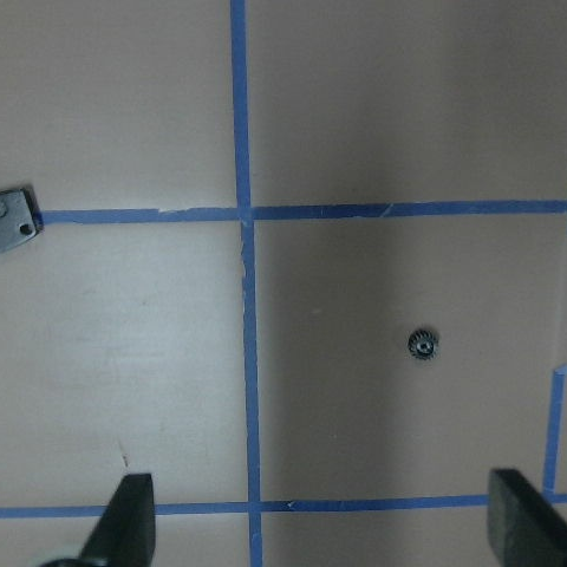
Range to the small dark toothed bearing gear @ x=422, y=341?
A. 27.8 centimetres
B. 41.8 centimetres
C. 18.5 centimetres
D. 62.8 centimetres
B
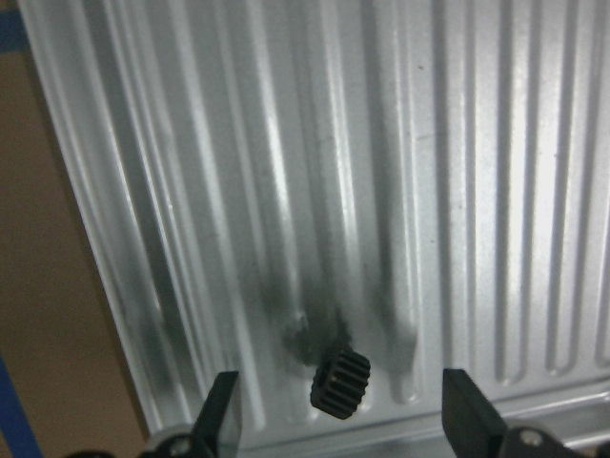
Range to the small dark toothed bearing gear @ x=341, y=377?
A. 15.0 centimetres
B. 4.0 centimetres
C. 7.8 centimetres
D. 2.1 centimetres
A
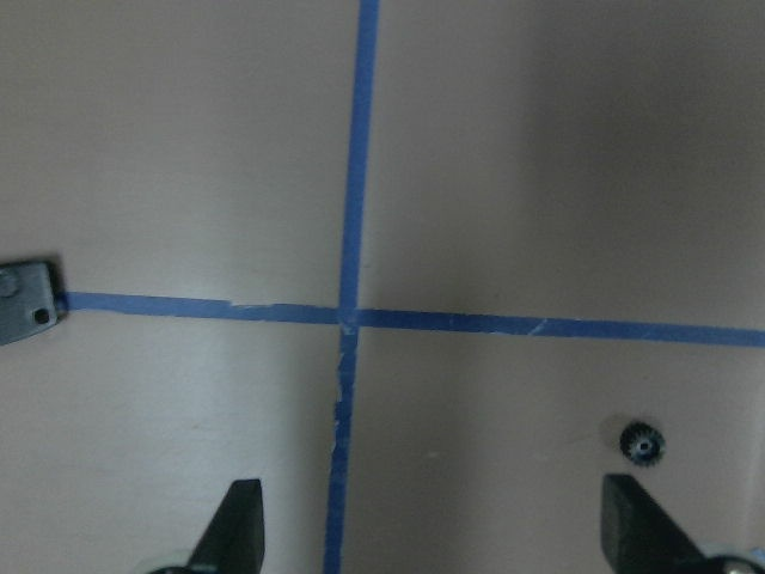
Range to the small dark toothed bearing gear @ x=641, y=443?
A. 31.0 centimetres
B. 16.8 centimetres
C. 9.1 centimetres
A
